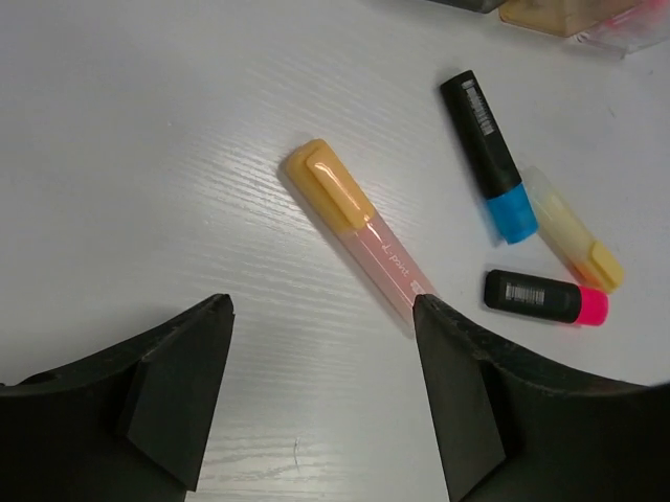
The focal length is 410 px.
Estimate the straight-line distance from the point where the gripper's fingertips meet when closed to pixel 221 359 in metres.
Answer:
0.040

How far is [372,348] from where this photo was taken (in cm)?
20.9

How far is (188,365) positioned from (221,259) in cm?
7.4

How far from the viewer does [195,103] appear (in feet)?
0.562

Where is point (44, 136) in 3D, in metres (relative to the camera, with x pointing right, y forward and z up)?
(-0.106, 0.146, 0.044)

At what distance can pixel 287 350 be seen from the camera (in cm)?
18.7

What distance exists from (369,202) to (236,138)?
0.067 metres

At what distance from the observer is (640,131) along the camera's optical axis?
339 millimetres

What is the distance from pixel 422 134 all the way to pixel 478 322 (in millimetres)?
115

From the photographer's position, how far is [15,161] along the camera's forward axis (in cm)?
14.2

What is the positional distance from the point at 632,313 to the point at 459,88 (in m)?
0.239

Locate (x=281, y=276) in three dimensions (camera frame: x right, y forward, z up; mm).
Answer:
(-26, 187, -9)

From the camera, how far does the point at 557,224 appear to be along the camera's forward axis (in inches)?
10.47

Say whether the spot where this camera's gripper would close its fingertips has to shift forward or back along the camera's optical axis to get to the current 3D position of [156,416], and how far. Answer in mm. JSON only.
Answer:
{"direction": "back", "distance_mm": 62}

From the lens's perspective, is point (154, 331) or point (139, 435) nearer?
point (139, 435)

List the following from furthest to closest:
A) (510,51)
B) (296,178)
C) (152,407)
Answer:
(510,51), (296,178), (152,407)

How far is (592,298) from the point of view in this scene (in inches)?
10.79

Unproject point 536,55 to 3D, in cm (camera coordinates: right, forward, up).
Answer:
(13.7, 27.9, 13.8)

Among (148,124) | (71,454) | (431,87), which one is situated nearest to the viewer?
(71,454)

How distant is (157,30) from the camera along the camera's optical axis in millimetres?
165

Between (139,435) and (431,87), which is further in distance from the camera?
(431,87)

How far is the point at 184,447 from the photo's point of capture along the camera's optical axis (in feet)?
0.339

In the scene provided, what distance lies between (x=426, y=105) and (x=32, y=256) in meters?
0.200

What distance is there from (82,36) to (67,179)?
55mm

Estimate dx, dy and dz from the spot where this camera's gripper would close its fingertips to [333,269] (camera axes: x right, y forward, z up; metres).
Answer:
(0.004, 0.050, 0.010)

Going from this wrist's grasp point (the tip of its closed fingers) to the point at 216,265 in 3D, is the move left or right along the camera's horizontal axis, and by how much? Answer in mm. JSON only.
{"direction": "left", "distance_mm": 46}
